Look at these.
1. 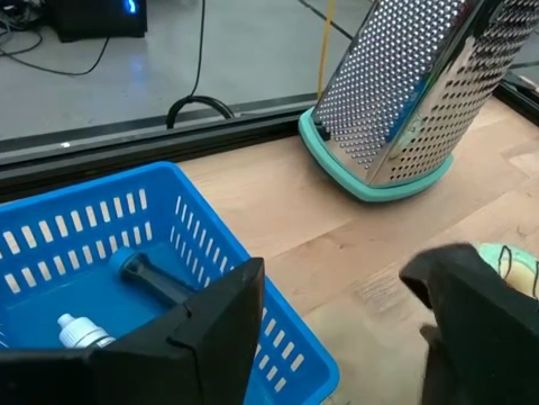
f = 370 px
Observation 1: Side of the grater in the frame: right.
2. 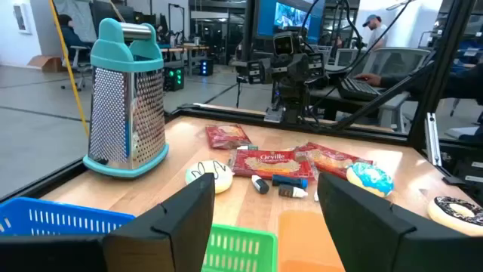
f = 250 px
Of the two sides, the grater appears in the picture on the left.
